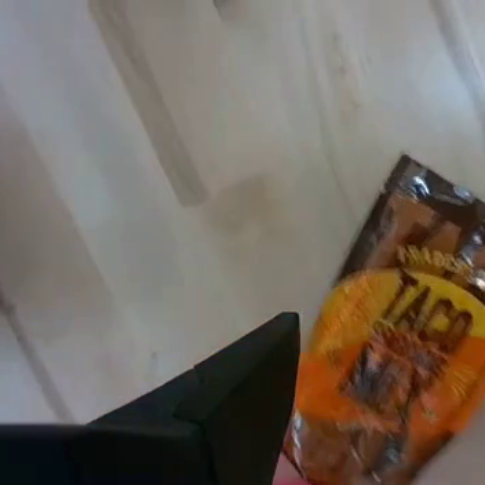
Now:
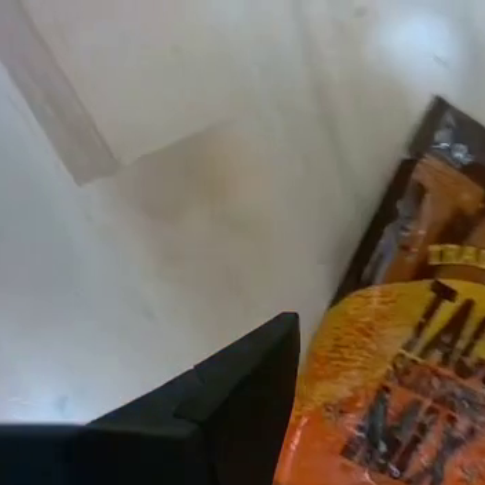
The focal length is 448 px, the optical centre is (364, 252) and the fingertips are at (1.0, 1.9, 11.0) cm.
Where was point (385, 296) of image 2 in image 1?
[369, 281]
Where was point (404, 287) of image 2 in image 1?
[382, 275]
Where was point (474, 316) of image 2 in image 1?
[431, 298]
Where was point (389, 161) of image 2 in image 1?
[373, 194]
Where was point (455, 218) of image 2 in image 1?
[415, 231]
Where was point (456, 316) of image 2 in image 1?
[418, 297]
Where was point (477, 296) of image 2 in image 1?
[432, 284]
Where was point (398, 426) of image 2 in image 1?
[379, 373]
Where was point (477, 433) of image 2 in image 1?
[434, 383]
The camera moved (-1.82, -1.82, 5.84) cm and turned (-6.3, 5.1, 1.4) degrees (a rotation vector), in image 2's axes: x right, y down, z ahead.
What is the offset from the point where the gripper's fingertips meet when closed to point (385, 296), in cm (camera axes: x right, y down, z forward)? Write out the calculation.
Same point in image 1: (369, 281)
Lens distortion: small
Without the rotation = (369, 281) rotated by (6.3, -5.1, -1.4) degrees = (329, 232)
Shift in y = 232 - 296 = -64 px
Pixels from centre = 232 - 252 = -20 px
Depth = (focal length * move down - pixels from centre * move ahead) / shift = (448 * (-1.82) - (-20) * 5.84) / (-64) = (-815.36 - (-116.8)) / (-64) = -698.56 / (-64) = 10.9 cm
Right of the camera = (x - centre x) * depth / focal length = (385 - 364) * 10.9 / 448 = 0.5 cm
Down from the camera = (y - centre y) * depth / focal length = (296 - 252) * 10.9 / 448 = 1.1 cm
Offset = (right, down, depth) - fingertips = (0.5, 1.1, 10.9) - (1.0, 1.9, 11.0) = (-0.5, -0.8, -0.1) cm
Between the fingers? yes
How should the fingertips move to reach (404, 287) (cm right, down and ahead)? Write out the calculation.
Same point in image 1: (382, 275)
Lens distortion: small
Without the rotation = (382, 275) rotated by (6.3, -5.1, -1.4) degrees = (342, 226)
Shift in x = 342 - 404 = -62 px
Pixels from centre = 342 - 364 = -22 px
Depth = (focal length * move right - pixels from centre * move ahead) / shift = (448 * (-1.82) - (-22) * 5.84) / (-62) = (-815.36 - (-128.48)) / (-62) = -686.88 / (-62) = 11.1 cm
Right of the camera = (x - centre x) * depth / focal length = (404 - 364) * 11.1 / 448 = 1.0 cm
Down from the camera = (y - centre y) * depth / focal length = (287 - 252) * 11.1 / 448 = 0.9 cm
Offset = (right, down, depth) - fingertips = (1.0, 0.9, 11.1) - (1.0, 1.9, 11.0) = (0.0, -1.0, 0.1) cm
Between the fingers? yes
